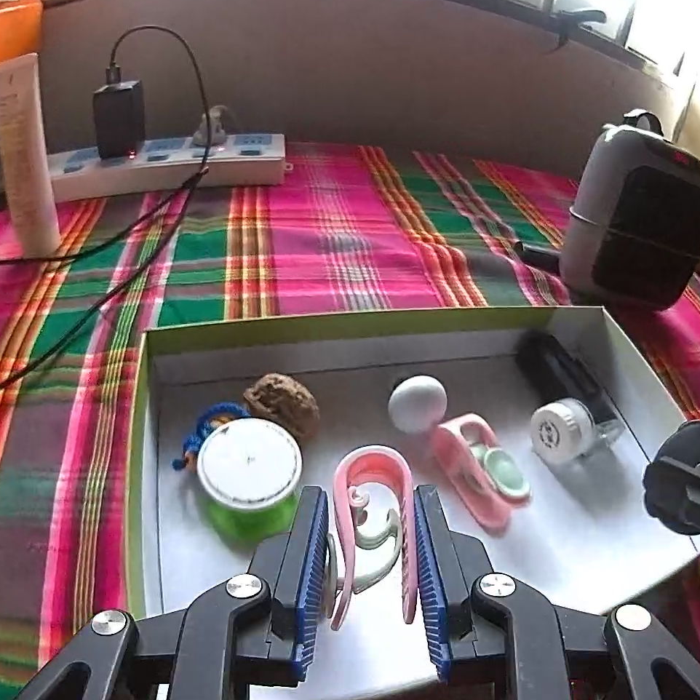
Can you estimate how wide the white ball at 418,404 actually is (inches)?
~1.0 inches
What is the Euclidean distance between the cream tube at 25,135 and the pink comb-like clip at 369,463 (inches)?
~11.3 inches
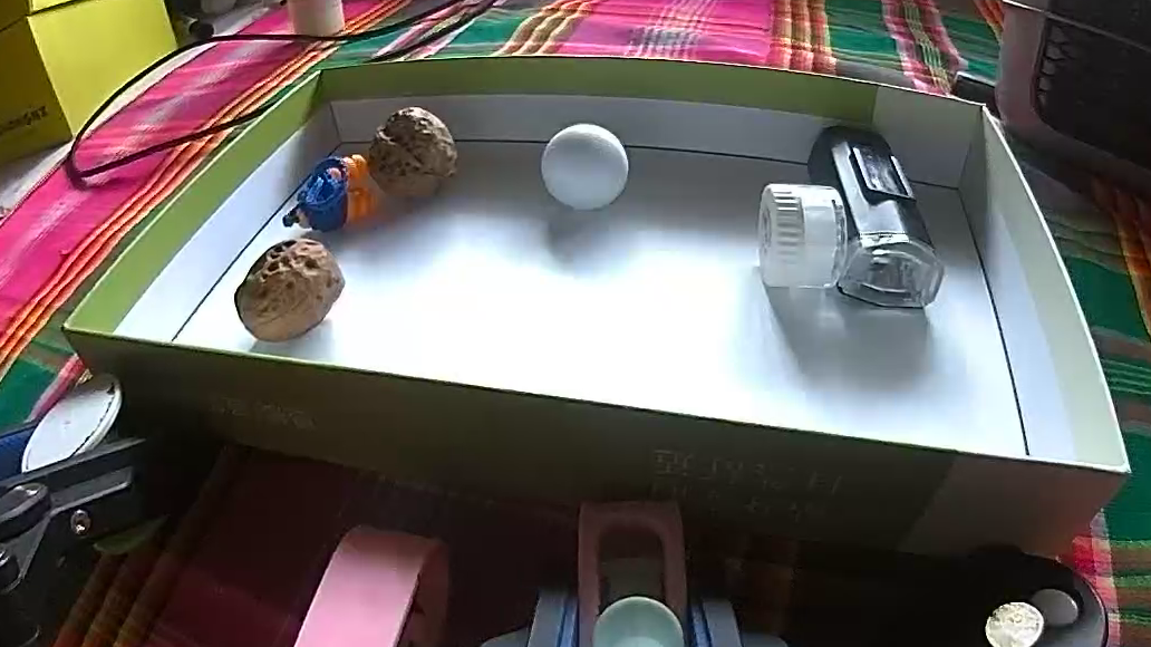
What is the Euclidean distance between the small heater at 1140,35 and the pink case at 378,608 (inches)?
~11.7 inches
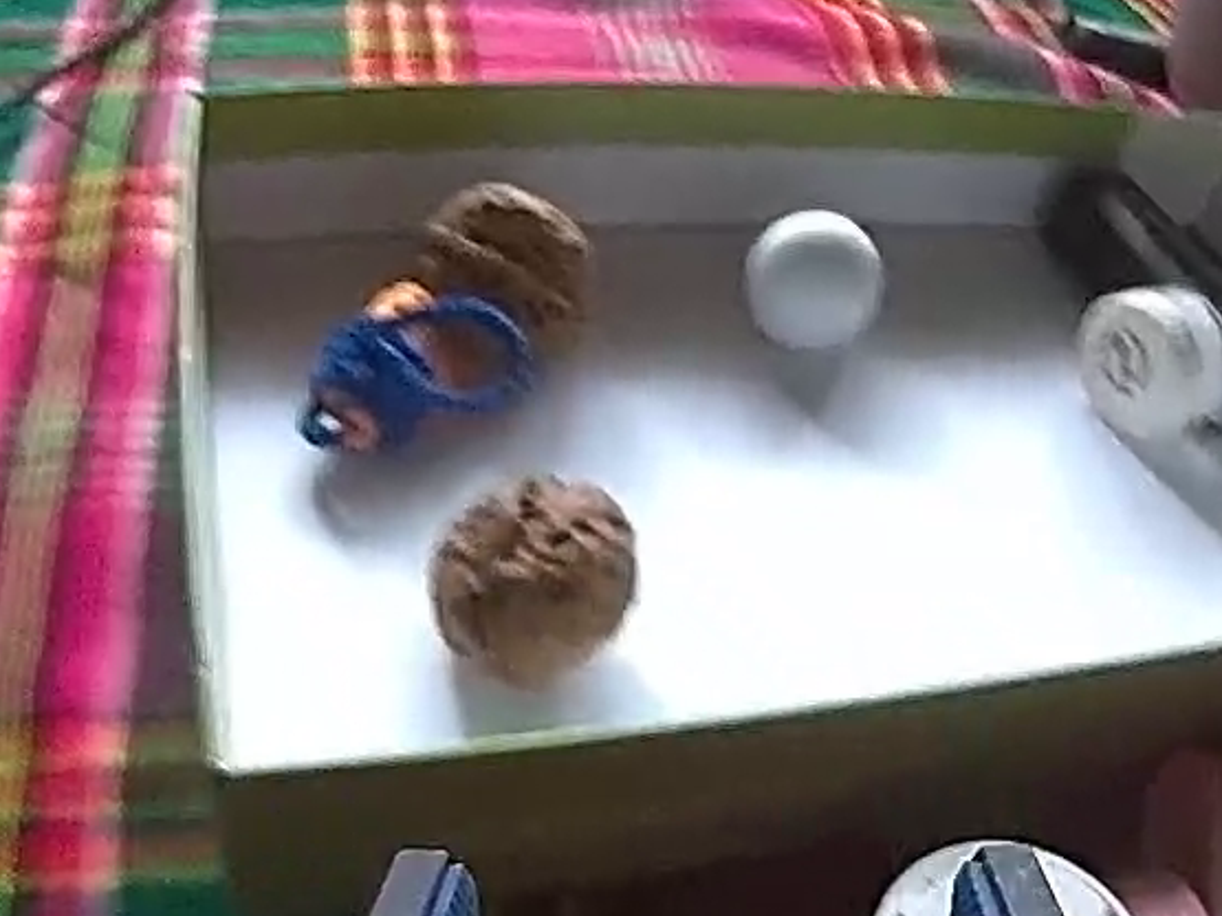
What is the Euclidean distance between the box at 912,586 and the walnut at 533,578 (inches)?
~2.9 inches
